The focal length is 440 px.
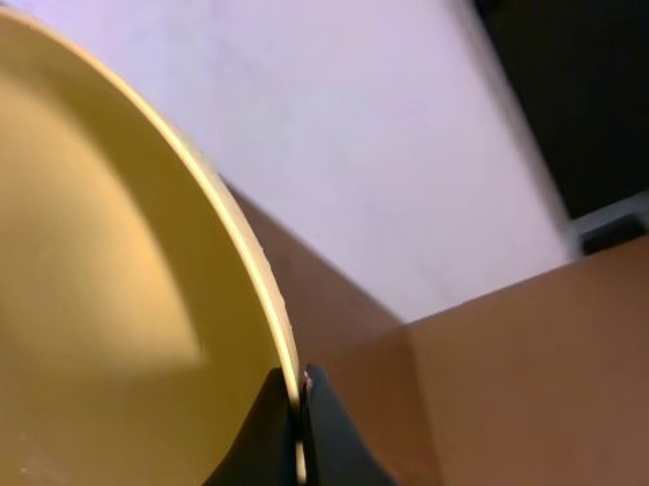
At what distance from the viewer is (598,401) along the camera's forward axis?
2.550ft

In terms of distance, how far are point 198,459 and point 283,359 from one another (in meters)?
0.052

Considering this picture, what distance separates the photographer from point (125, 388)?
4.56 inches

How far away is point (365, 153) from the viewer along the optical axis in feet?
2.019

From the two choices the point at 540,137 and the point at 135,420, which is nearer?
the point at 135,420

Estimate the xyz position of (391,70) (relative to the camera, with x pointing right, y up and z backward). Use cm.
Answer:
(7.8, 20.4, -52.7)

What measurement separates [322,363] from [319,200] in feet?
0.814

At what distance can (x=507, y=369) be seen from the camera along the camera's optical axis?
88.2cm

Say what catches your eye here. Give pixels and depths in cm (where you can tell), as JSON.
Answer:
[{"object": "yellow plate", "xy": [33, 270]}, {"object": "pale wall", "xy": [399, 149], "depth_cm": 62.2}]

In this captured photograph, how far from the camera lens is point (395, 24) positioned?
486 mm

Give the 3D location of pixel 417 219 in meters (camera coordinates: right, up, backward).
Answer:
(0.151, 0.039, -0.741)

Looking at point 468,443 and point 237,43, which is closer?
point 237,43

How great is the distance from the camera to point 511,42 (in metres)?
0.603

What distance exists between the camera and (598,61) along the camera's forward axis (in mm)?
649

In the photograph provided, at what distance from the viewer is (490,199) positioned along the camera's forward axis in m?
0.727

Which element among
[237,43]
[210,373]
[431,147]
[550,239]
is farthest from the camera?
[550,239]

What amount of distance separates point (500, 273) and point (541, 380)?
0.207 m

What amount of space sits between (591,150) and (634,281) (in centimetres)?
26.5
